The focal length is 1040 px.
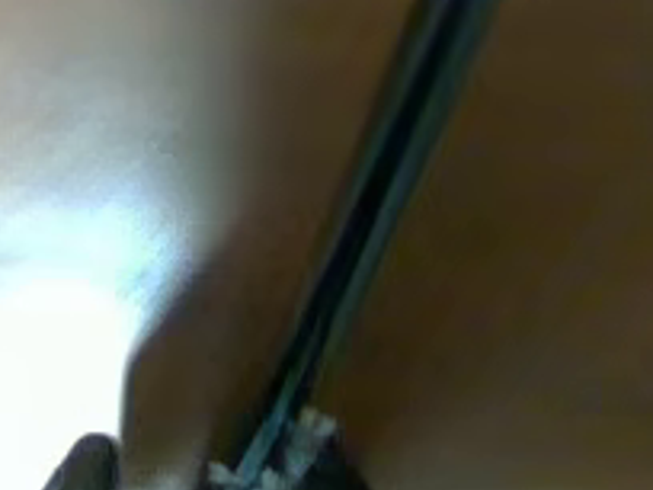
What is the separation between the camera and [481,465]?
0.096 m

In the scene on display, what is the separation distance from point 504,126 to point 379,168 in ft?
0.034

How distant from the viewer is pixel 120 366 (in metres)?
0.097

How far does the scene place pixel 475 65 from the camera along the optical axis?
0.275 ft

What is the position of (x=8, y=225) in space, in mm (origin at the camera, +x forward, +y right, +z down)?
(93, -29, -2)

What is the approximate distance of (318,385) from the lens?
0.095m

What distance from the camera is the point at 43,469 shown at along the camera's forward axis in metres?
0.102

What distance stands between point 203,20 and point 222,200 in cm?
1.6

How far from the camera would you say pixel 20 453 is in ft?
0.334

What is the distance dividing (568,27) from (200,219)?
0.112 feet

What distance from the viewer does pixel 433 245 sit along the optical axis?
8.9 centimetres

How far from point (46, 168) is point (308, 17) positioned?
0.027 metres

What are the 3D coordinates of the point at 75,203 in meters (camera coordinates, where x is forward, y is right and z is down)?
(0.092, -0.023, -0.004)

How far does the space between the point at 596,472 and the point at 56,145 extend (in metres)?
0.055

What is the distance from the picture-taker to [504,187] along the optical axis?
3.42 inches

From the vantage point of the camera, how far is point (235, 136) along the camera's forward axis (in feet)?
0.289

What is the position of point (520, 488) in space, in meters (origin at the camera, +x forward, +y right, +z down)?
(0.097, 0.017, 0.021)
